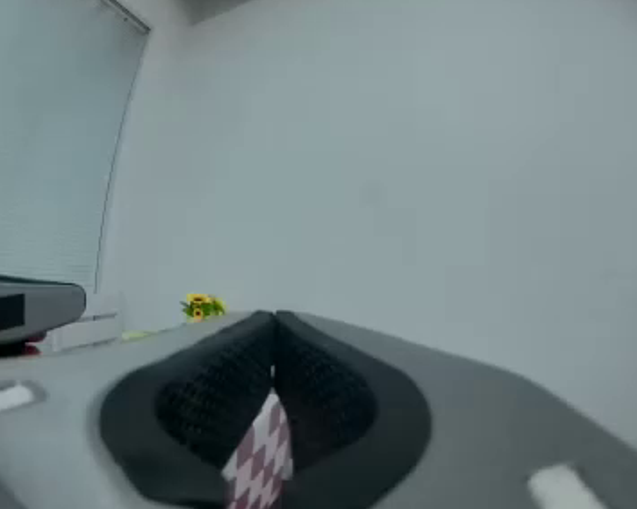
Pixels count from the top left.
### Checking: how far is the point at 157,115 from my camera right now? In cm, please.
Roughly 123 cm from the viewpoint.

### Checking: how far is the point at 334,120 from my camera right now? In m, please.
That's 1.05 m.

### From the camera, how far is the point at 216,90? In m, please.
Looks like 1.20 m.

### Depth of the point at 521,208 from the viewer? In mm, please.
I'd estimate 881 mm.

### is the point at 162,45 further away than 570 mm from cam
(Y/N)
Y

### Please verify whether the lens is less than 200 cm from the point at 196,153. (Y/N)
Y

